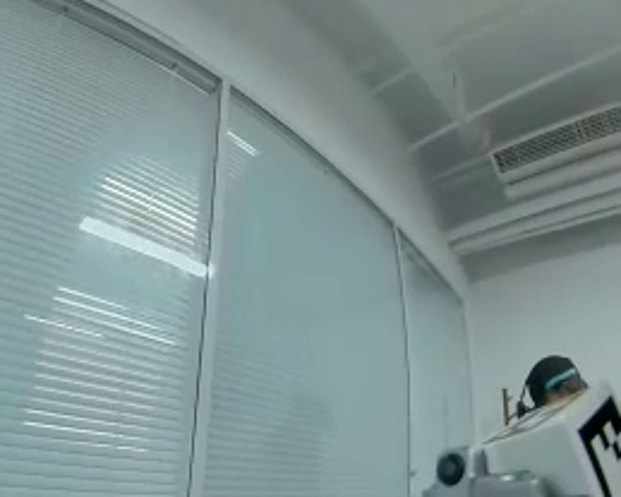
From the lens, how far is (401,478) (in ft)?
4.287

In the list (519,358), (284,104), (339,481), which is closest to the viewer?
(339,481)

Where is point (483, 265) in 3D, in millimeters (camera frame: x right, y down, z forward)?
(1417, 77, 3128)

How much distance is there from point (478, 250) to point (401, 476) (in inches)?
79.89

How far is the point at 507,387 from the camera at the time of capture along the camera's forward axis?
8.140 ft

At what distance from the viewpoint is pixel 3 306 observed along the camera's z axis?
1.573 feet

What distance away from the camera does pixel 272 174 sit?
1298 mm

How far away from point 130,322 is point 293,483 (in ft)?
2.005

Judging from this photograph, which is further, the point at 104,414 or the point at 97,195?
the point at 97,195

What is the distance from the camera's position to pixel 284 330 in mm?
1025

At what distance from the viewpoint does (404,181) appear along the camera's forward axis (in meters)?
2.504

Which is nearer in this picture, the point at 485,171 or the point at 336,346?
the point at 336,346

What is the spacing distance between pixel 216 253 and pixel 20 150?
517mm

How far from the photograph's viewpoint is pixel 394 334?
1.610m

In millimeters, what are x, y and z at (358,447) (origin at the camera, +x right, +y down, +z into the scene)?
(195, 642, 1124)

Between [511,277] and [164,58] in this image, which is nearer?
[164,58]

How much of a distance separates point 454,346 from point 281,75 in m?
1.806

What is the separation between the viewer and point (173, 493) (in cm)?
57.2

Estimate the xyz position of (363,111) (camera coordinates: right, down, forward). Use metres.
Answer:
(0.335, -0.831, 2.391)

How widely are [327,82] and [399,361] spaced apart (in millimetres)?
1500

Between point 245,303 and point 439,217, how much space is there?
2.362 m

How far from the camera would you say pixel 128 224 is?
761mm

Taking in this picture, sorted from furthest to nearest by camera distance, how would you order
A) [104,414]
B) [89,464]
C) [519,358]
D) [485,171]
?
[485,171]
[519,358]
[104,414]
[89,464]
